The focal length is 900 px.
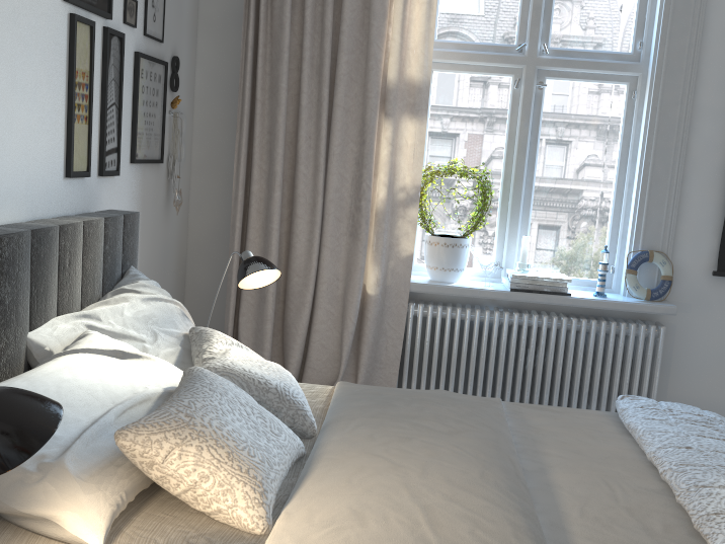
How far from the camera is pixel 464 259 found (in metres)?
4.13

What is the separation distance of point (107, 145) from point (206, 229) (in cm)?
117

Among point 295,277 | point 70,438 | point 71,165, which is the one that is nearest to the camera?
point 70,438

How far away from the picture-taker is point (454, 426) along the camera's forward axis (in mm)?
2348

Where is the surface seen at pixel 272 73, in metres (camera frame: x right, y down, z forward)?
(-0.39, -0.87, 3.95)

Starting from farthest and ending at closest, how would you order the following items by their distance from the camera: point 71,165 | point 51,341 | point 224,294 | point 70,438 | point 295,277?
point 224,294 > point 295,277 > point 71,165 > point 51,341 > point 70,438

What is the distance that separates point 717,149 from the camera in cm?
405

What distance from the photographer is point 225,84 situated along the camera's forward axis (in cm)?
420

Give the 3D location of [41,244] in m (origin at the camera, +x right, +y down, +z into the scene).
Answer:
(-0.84, -0.07, 2.33)

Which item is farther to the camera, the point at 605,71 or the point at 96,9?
the point at 605,71

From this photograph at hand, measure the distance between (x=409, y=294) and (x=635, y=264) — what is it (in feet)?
3.38

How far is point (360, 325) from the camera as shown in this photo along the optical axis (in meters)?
4.04

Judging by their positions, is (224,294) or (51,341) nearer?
(51,341)

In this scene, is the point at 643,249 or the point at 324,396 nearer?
the point at 324,396

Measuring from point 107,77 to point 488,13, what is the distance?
189cm

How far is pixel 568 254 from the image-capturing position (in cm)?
428

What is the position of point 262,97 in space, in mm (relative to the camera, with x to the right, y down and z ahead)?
(-437, -762, 3955)

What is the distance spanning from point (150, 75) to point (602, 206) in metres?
2.13

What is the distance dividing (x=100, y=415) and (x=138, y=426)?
24 centimetres

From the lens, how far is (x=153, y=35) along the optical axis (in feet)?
11.7

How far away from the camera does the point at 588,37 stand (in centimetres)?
416

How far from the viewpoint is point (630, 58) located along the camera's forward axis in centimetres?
413

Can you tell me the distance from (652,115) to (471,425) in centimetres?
222
